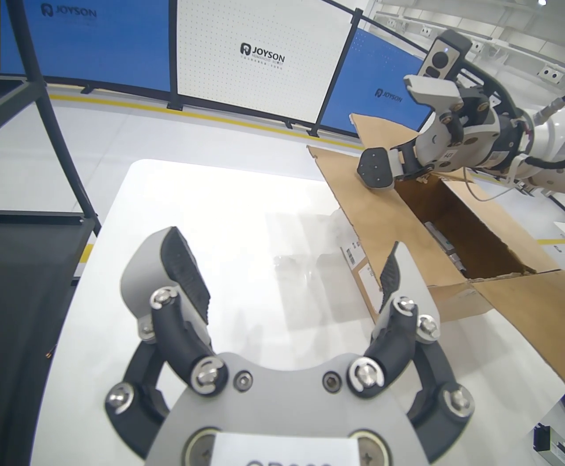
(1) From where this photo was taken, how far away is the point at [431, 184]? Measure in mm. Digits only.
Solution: 425
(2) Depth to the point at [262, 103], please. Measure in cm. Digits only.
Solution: 217.8
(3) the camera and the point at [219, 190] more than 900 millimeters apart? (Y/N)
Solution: N
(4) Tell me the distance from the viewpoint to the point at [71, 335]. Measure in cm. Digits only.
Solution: 21.2
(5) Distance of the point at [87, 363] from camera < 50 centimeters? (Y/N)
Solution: Y
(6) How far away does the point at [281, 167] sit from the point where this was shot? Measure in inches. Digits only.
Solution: 74.9
